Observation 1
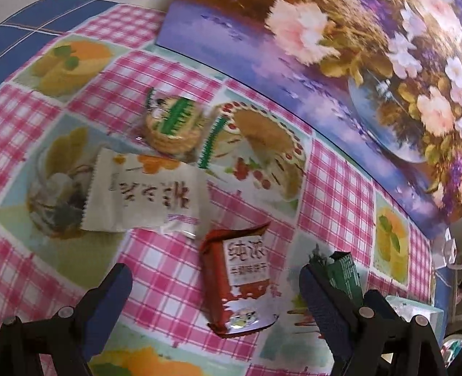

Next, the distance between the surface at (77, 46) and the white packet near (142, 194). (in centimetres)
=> 24.1 centimeters.
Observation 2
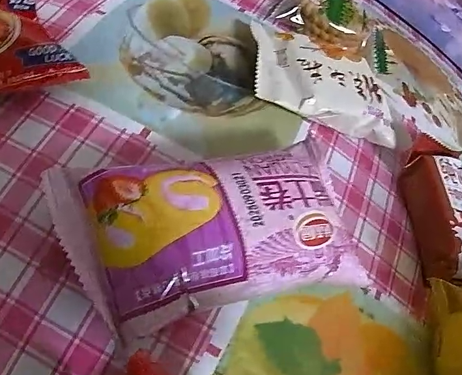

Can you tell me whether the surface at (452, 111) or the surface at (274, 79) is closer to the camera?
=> The surface at (274, 79).
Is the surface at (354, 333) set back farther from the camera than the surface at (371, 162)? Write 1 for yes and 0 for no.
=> 0
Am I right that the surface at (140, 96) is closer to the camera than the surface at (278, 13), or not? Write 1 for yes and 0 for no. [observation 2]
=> 1
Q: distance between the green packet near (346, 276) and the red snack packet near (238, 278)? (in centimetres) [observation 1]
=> 10.3 centimeters.
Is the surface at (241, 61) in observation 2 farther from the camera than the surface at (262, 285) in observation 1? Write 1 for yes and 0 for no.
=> 1
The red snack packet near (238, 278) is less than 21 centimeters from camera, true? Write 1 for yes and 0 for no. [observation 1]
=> 1
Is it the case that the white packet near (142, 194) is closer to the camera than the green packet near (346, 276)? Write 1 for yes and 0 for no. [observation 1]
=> 1
